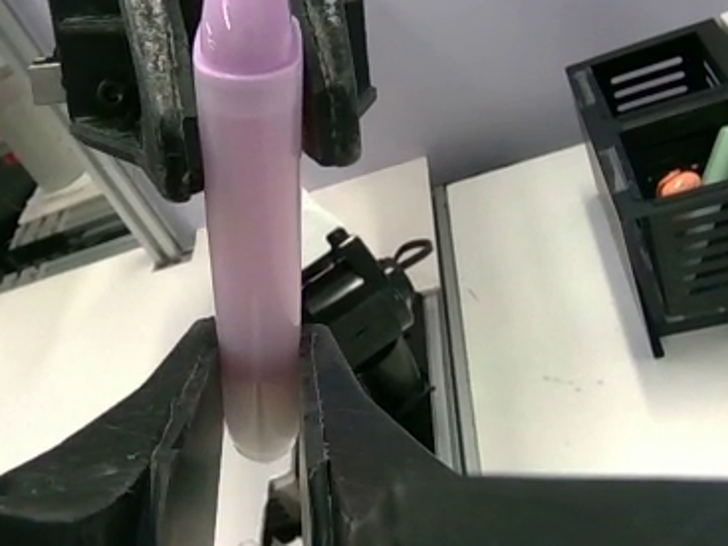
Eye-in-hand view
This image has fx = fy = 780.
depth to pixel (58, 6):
6.4in
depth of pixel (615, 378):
21.7in
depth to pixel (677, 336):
21.9in
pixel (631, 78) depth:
23.7in
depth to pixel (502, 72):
29.3in
